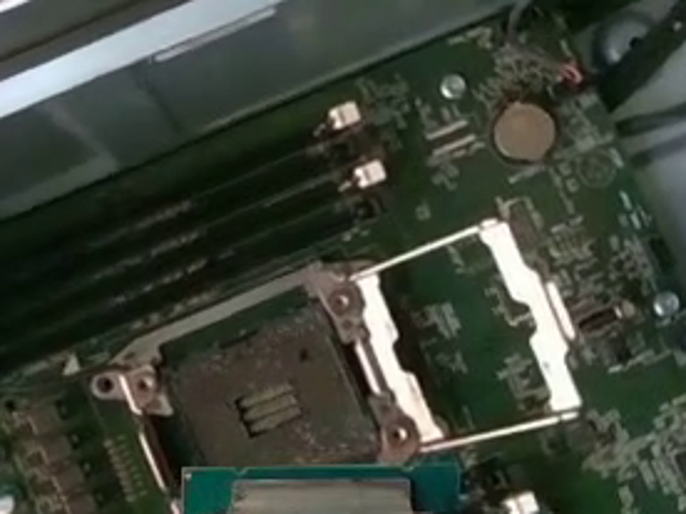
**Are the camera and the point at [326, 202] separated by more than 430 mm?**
No

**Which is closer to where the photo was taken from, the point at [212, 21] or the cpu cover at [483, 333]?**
point at [212, 21]

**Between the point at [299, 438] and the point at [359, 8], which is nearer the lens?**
point at [359, 8]

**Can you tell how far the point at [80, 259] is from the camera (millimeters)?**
324

